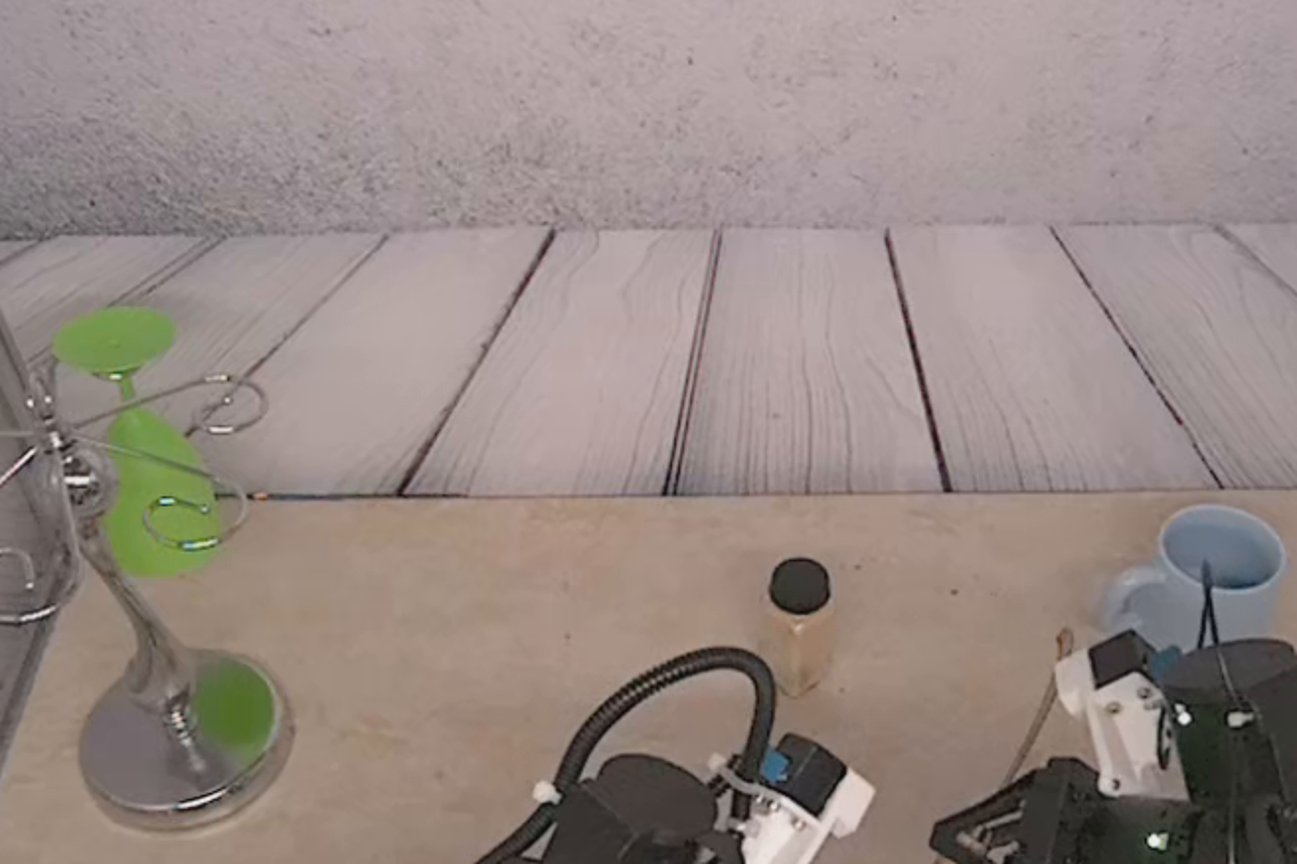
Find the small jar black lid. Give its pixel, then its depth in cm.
(799, 584), 105.5 cm
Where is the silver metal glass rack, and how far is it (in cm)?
(174, 736), 107.0 cm
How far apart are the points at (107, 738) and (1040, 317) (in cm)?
75.9
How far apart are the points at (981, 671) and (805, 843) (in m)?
0.457
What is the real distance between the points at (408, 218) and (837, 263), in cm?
31.4
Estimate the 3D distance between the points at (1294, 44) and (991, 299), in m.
0.265
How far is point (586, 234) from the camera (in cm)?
108.5
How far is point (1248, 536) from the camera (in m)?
1.112
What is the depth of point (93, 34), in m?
0.970
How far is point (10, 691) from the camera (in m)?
1.176
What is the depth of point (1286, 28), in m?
0.971
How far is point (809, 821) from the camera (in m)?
0.718
